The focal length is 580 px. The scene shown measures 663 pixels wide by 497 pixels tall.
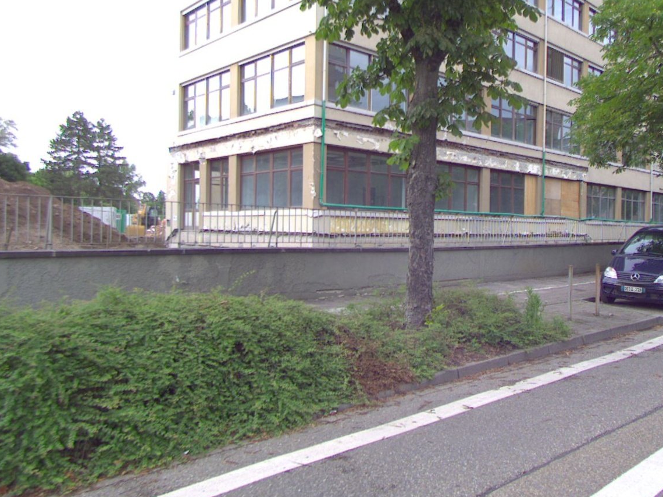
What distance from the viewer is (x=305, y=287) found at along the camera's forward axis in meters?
11.1

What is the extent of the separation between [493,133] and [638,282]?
20.7m

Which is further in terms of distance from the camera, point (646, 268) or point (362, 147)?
point (362, 147)

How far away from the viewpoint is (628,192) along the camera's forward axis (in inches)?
1702

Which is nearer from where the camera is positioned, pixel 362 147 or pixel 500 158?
pixel 362 147

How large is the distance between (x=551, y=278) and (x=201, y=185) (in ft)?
62.4

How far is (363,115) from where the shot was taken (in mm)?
24400

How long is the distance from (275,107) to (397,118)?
17.5 metres

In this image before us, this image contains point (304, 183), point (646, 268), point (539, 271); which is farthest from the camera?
point (304, 183)

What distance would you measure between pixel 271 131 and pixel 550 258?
521 inches

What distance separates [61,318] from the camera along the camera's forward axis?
449 centimetres

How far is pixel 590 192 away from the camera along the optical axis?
144ft

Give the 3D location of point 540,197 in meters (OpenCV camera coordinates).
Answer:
(12.63, -2.97, 34.34)

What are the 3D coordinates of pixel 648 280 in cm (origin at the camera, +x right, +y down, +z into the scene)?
(651, 63, 1164)

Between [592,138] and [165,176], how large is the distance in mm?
22829

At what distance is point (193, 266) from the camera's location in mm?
9611

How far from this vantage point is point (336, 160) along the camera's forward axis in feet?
89.5

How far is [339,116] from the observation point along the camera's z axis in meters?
23.5

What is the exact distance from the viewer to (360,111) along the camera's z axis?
2417 centimetres

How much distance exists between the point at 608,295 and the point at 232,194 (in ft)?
61.2

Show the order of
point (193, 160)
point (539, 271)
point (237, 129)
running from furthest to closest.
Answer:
point (193, 160)
point (237, 129)
point (539, 271)

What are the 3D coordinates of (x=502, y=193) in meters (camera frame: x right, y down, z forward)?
(10.95, -3.38, 36.59)
